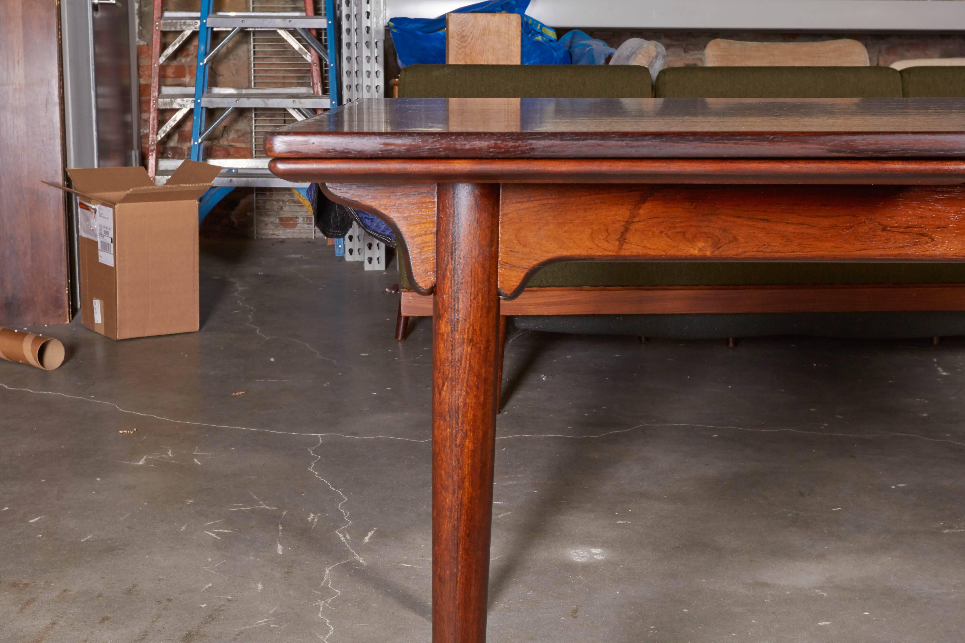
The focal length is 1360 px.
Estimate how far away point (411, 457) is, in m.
2.503
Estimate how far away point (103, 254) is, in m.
3.136
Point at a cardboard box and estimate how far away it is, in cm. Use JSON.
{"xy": [140, 250], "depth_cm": 311.5}
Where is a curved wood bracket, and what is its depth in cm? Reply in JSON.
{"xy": [400, 220], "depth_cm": 173.4}
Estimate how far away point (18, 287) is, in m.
3.276
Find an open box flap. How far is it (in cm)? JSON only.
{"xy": [165, 193], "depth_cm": 313.3}
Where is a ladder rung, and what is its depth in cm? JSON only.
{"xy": [264, 100], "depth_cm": 420.5}
